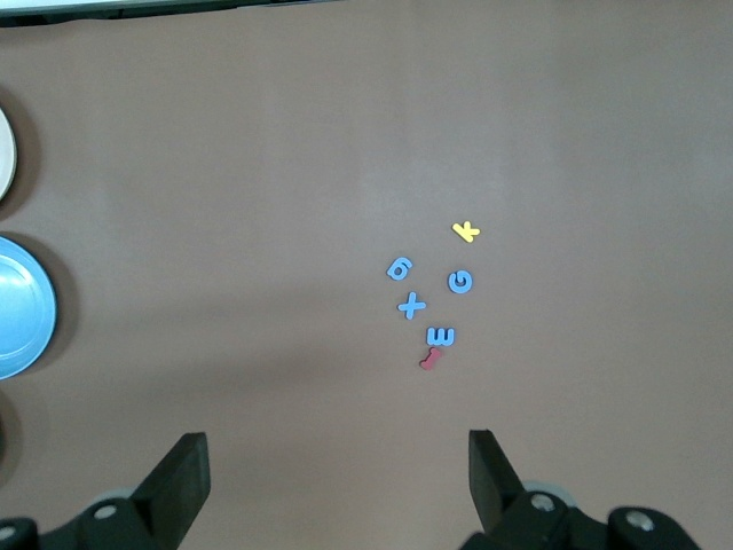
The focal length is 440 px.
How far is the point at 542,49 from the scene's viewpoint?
591mm

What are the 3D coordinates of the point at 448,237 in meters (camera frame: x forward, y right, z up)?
(0.608, 0.109, 0.053)

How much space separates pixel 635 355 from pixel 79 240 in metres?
0.789

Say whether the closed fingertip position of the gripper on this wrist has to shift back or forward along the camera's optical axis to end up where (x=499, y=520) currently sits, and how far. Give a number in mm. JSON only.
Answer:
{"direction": "back", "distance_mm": 58}

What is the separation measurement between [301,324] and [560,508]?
528 millimetres

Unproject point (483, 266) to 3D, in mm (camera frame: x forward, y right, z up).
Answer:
(613, 159, 14)

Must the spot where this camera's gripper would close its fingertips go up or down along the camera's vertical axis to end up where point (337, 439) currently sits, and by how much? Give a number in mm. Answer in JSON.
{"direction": "down", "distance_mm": 170}

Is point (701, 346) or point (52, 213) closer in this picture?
point (52, 213)

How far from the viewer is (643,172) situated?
60.9 centimetres

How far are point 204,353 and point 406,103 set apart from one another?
1.433 ft

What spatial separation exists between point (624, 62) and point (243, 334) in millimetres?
638

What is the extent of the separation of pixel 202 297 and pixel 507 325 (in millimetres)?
425

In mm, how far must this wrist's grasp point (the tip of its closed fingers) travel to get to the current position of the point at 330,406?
475

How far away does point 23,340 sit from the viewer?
23.28 inches

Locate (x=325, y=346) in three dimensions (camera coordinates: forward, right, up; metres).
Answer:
(0.614, -0.060, -0.097)

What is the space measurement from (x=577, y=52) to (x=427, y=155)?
246mm

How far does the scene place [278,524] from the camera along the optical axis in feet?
2.079

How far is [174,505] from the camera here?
0.401ft

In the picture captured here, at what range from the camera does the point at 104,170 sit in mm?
586

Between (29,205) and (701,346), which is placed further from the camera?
(701,346)

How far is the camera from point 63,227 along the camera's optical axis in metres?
0.590

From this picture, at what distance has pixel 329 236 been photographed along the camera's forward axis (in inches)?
23.74

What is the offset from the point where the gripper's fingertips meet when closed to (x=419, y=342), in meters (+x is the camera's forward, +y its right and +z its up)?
(0.455, 0.082, -0.031)

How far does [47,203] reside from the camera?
1.924 ft
